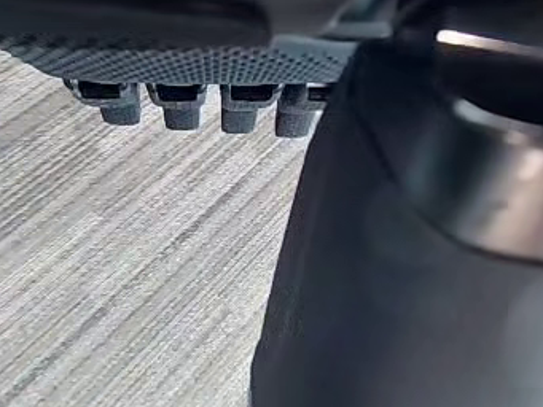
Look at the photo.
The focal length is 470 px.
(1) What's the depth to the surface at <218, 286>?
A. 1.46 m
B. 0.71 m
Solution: B
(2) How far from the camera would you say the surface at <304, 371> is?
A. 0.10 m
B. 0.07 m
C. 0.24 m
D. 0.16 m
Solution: B
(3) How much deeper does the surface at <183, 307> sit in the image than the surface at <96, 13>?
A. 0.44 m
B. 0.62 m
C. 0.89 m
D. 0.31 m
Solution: B
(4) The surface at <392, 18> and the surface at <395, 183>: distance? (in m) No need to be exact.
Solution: 0.02 m
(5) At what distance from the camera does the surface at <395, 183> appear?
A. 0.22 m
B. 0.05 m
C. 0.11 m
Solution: B
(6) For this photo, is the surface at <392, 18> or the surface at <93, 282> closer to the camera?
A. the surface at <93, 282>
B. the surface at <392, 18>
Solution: B
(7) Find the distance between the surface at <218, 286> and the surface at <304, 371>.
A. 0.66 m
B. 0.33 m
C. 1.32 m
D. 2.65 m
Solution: A
